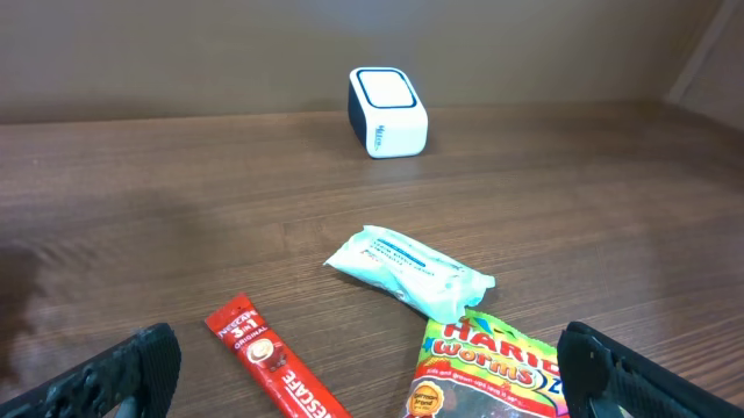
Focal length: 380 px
farther from camera: the red sachet or the light blue packet?
the light blue packet
Tell me the actual length of the light blue packet.
12.0 cm
Range to the colourful candy bag at (486, 376)?
24.0 cm
